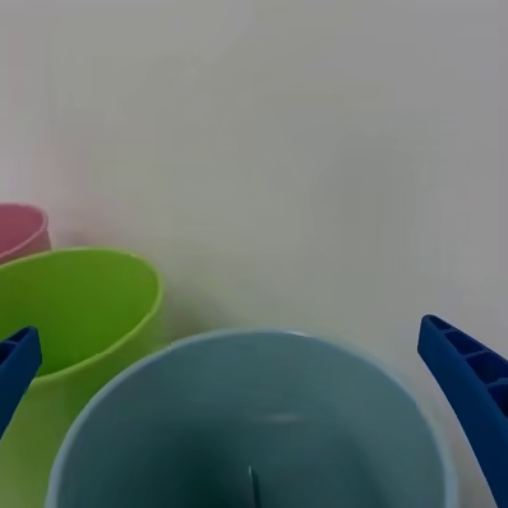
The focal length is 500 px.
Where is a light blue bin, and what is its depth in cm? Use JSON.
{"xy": [252, 460], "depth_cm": 29.8}
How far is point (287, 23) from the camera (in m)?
0.297
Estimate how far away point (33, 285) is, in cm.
41.1
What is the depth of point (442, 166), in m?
0.265
